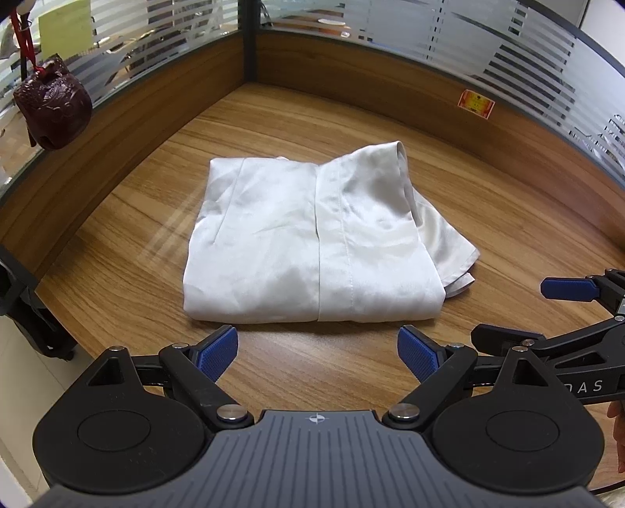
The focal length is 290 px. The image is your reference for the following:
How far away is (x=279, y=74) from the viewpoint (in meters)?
0.545

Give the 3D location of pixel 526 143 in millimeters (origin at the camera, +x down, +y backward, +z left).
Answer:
(-230, -434, -409)

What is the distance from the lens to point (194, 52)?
38.4 centimetres

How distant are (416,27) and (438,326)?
0.505 meters

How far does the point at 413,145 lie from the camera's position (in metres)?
0.474

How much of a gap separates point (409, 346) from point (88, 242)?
15.43 inches

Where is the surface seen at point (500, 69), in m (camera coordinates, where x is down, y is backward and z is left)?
(-0.346, -0.368, -0.331)

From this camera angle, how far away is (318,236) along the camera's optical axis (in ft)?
1.025

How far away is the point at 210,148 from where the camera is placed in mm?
415

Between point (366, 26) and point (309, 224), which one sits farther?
point (366, 26)

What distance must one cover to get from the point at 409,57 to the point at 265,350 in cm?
53.9

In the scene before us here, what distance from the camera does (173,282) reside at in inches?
11.18

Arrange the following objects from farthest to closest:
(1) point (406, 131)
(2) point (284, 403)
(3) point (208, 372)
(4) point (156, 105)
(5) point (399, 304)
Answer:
(1) point (406, 131) > (4) point (156, 105) > (5) point (399, 304) > (2) point (284, 403) > (3) point (208, 372)

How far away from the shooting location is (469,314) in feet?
0.980

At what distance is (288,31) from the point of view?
1.518 feet

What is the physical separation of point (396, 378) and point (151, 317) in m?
0.250

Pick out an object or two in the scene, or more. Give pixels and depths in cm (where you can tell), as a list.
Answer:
- red sticker (476,103): 43.2 cm
- wooden desk (312,371): 25.2 cm
- white garment (308,234): 31.4 cm
- dark red ornament (53,109)

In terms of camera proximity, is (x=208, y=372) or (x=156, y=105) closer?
(x=208, y=372)
